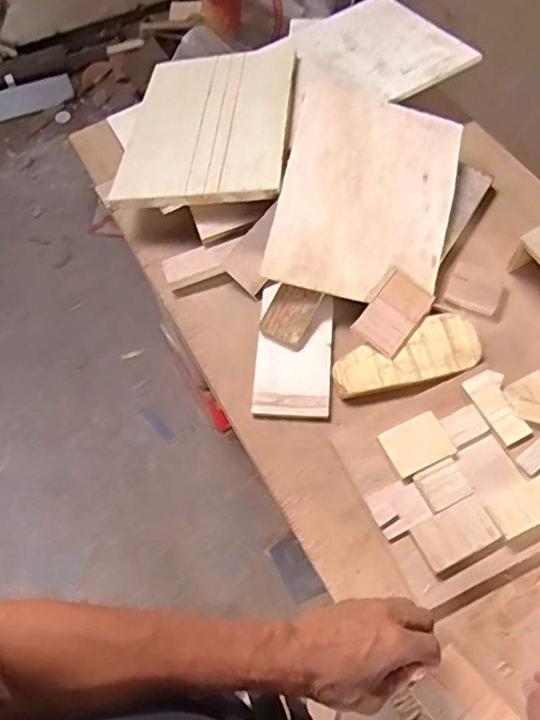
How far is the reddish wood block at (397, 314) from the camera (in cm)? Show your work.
Opposite edges: (417, 284), (371, 347)
Physical size ~ 9.1 cm
Size in pixels = sqrt((417 - 371)**2 + (347 - 284)**2) = 78 px
Focal length ~ 560 px
Distance = focal length * physical size / size in pixels = 560 * 9.1 / 78 = 65.3 cm
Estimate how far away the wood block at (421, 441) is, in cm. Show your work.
Opposite edges: (388, 458), (444, 430)
Physical size ~ 6.5 cm
Size in pixels = sqrt((444 - 388)**2 + (458 - 430)**2) = 63 px
Distance = focal length * physical size / size in pixels = 560 * 6.5 / 63 = 57.8 cm
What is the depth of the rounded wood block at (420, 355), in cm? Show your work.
Opposite edges: (333, 381), (476, 333)
Physical size ~ 17.7 cm
Size in pixels = sqrt((476 - 333)**2 + (381 - 333)**2) = 151 px
Distance = focal length * physical size / size in pixels = 560 * 17.7 / 151 = 65.6 cm
